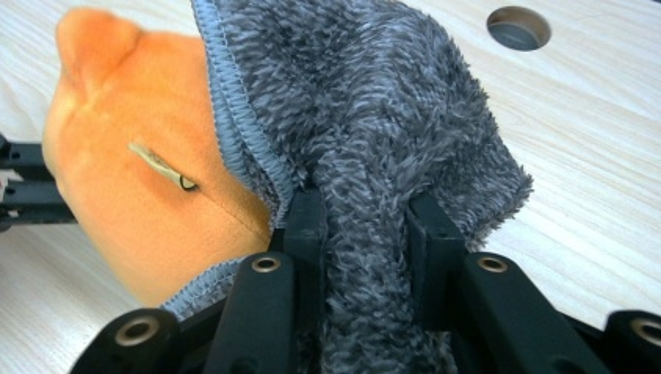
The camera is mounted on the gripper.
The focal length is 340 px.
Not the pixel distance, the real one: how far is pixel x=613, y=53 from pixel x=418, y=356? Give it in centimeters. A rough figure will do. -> 30 centimeters.
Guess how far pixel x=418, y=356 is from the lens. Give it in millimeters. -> 79 millimeters.
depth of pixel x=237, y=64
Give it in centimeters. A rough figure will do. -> 9 centimeters.
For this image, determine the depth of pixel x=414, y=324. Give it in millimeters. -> 80 millimeters.
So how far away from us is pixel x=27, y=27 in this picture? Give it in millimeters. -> 285 millimeters.
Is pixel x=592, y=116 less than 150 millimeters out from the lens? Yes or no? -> No.
